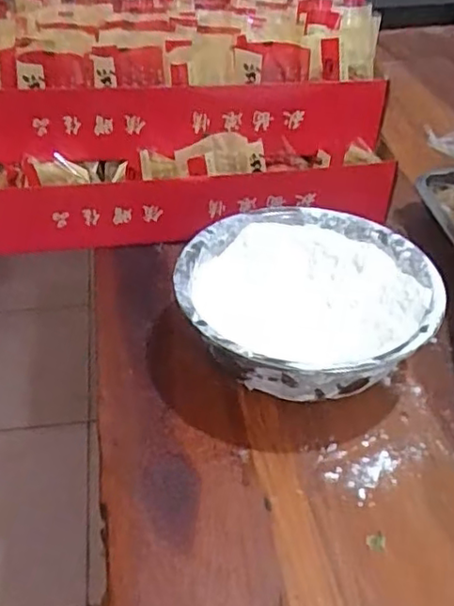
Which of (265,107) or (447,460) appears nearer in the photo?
(447,460)

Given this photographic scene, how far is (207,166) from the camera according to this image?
0.683 m

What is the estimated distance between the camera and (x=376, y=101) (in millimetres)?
701

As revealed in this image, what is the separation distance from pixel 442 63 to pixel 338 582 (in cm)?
103.3

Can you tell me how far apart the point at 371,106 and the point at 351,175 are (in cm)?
7.7

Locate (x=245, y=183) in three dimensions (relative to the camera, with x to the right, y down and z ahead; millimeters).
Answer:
(20, -134, 712)

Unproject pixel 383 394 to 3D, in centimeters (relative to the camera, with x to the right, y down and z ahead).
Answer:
(13.7, 8.1, 56.6)

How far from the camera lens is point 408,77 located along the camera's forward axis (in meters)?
1.195

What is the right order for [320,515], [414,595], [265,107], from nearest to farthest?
[414,595] < [320,515] < [265,107]

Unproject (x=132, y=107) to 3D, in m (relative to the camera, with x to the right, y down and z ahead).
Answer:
(-0.104, -0.213, 0.682)

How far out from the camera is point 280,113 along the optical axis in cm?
70.2

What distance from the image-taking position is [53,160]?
721 millimetres

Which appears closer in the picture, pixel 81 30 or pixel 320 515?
pixel 320 515

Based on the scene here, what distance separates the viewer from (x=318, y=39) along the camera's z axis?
2.280 feet

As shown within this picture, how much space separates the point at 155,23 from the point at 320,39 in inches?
7.66

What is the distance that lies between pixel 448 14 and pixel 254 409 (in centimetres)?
140.4

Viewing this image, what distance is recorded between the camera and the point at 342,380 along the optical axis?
0.504 meters

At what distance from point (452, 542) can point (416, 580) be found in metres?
0.042

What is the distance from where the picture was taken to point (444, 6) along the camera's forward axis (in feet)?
5.144

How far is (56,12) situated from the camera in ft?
2.523

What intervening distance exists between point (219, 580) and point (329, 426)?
0.159 m

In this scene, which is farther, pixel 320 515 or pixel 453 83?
pixel 453 83

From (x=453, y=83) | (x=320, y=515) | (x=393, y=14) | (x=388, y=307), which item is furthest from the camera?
(x=393, y=14)
